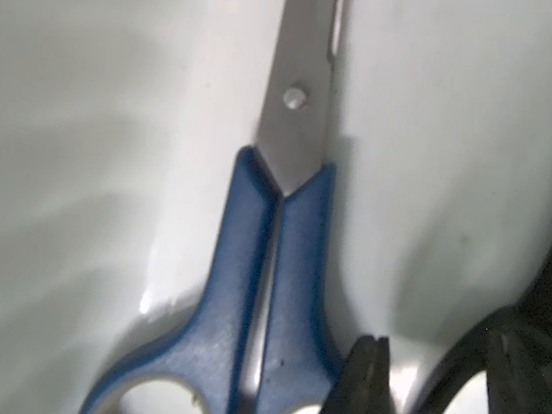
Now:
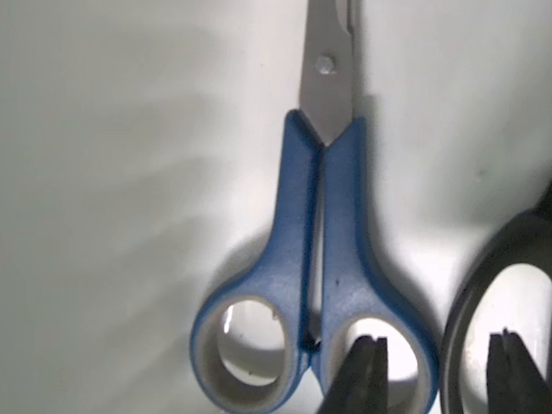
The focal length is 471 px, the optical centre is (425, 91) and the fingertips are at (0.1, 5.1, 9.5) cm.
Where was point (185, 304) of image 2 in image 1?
[72, 381]
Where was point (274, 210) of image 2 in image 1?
[210, 268]
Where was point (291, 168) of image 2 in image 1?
[237, 219]
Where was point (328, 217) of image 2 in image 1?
[278, 283]
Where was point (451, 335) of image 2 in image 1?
out of view
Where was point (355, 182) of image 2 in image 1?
[317, 242]
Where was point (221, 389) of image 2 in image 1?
out of view
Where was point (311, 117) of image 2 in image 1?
[270, 159]
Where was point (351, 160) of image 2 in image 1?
[314, 216]
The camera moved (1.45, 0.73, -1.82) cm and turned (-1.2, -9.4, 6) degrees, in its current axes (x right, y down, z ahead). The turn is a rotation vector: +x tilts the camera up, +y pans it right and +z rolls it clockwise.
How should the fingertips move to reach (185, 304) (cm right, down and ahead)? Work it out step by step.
In image 1: (72, 381)
Lens distortion: small
Without the rotation = (72, 381) rotated by (1.2, 9.4, -6) degrees = (211, 369)
Shift in y = 369 − 304 = 65 px
Pixels from centre = 369 − 91 = 278 px
Depth = (focal length × move down − pixels from centre × move ahead) / shift = (471 × 0.73 − 278 × (-1.82)) / 65 = (343.83 − (-505.96)) / 65 = 849.79 / 65 = 13.1 cm
Right of the camera ≈ -6.7 cm
Down from the camera ≈ 5.6 cm
Offset = (right, down, depth) − fingertips = (-6.7, 5.6, 13.1) − (0.1, 5.1, 9.5) = (-6.8, 0.5, 3.6) cm
If I closed now, would that point be between the fingertips? no
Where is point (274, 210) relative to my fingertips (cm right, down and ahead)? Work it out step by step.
In image 1: (210, 268)
Lens distortion: small
Without the rotation = (210, 268) rotated by (1.2, 9.4, -6) degrees = (316, 264)
Shift in y = 264 − 210 = 54 px
Pixels from centre = 264 − 91 = 173 px
Depth = (focal length × move down − pixels from centre × move ahead) / shift = (471 × 0.73 − 173 × (-1.82)) / 54 = (343.83 − (-314.86)) / 54 = 658.69 / 54 = 12.2 cm
Right of the camera ≈ -3.9 cm
Down from the camera ≈ 2.9 cm
Offset = (right, down, depth) − fingertips = (-3.9, 2.9, 12.2) − (0.1, 5.1, 9.5) = (-4.0, -2.2, 2.7) cm
If I closed now, would that point be between the fingertips? no
